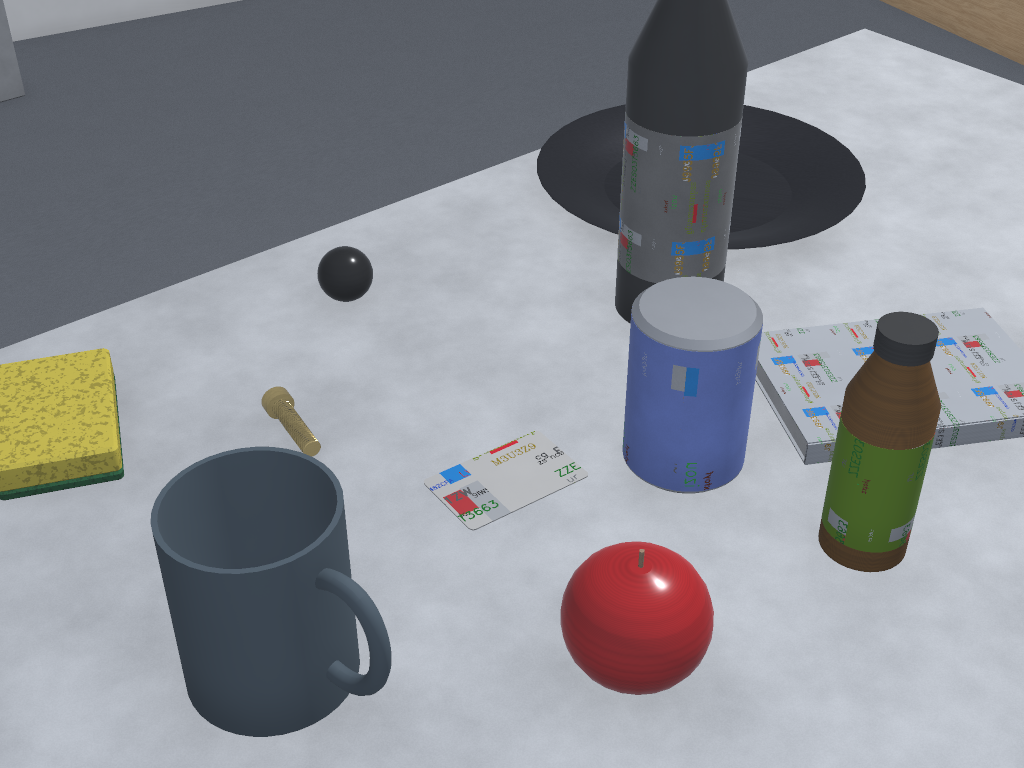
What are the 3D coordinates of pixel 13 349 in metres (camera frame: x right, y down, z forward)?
(-0.342, -0.024, 0.896)

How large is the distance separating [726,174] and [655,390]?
0.627 feet

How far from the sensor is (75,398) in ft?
2.656

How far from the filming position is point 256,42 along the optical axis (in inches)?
133.71

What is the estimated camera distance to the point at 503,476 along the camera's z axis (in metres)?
0.786

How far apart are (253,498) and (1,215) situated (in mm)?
2231

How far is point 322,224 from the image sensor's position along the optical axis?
8.598 feet

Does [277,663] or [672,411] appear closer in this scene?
[277,663]

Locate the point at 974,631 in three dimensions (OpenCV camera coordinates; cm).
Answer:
(24.3, 13.0, 68.6)

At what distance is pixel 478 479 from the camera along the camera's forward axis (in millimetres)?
784

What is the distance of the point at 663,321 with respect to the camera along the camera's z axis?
2.378 ft

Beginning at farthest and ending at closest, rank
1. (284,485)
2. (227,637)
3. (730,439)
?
(730,439) > (284,485) > (227,637)

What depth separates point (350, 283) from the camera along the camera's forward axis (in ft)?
3.020

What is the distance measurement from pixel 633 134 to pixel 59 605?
17.70 inches

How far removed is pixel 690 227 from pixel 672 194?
2.8 cm

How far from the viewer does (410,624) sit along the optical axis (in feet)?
2.264

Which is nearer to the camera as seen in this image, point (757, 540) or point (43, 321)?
point (757, 540)
